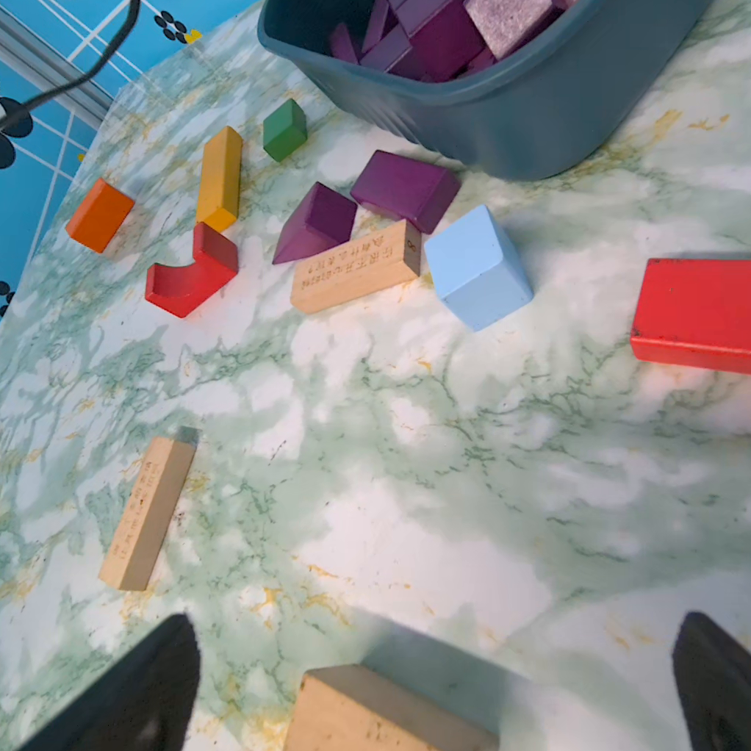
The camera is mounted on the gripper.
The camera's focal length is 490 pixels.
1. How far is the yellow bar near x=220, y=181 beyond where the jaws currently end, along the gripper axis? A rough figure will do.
309 millimetres
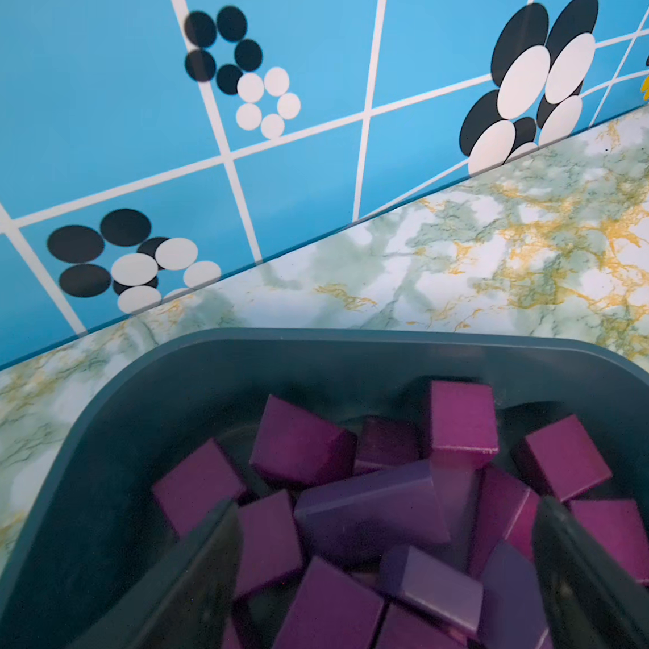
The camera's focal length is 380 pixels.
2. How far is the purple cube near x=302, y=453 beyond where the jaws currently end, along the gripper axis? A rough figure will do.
61 millimetres
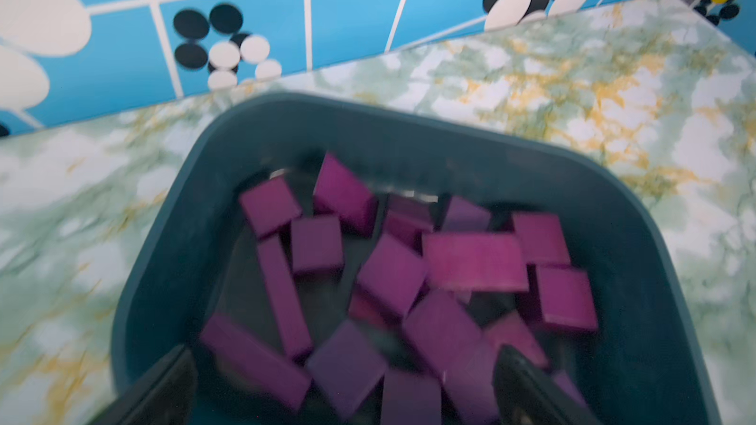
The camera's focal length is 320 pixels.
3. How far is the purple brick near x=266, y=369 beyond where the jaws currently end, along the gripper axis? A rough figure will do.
35 millimetres
